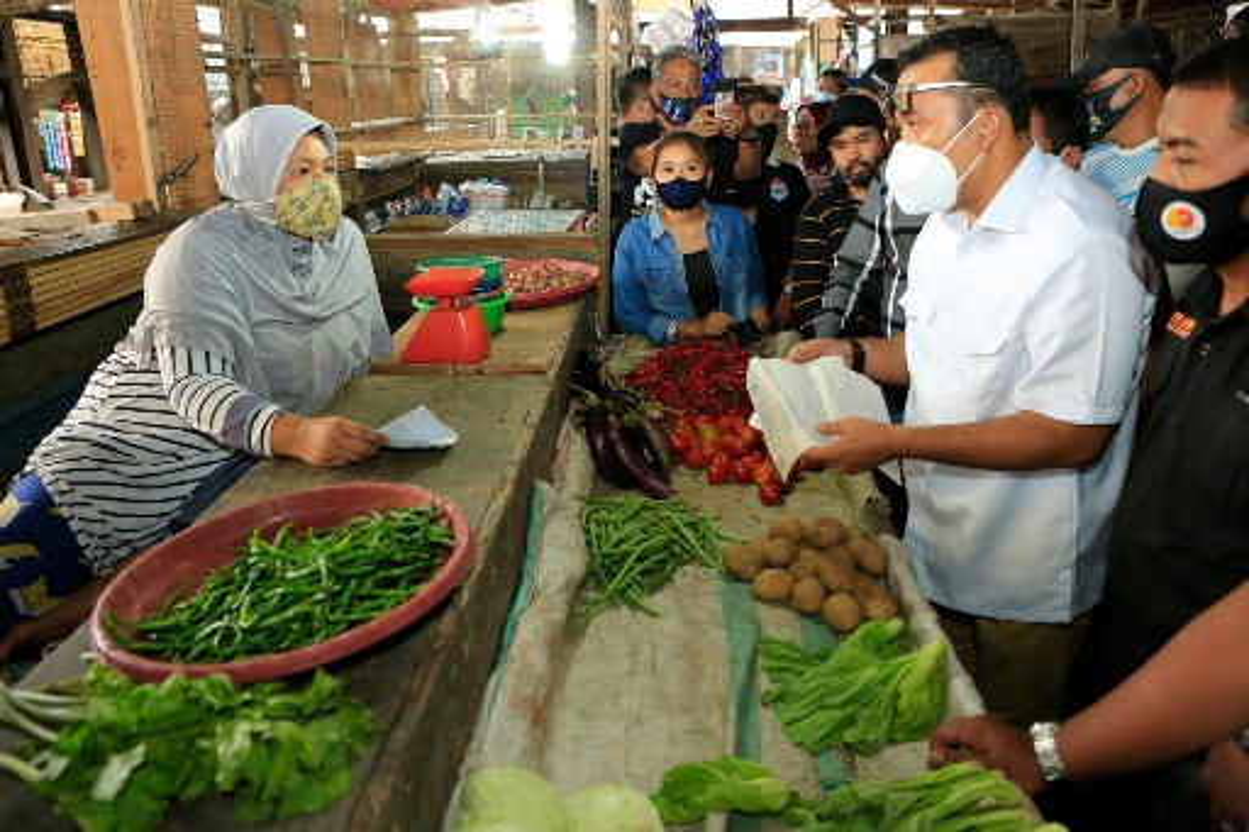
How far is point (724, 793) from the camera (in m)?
1.86
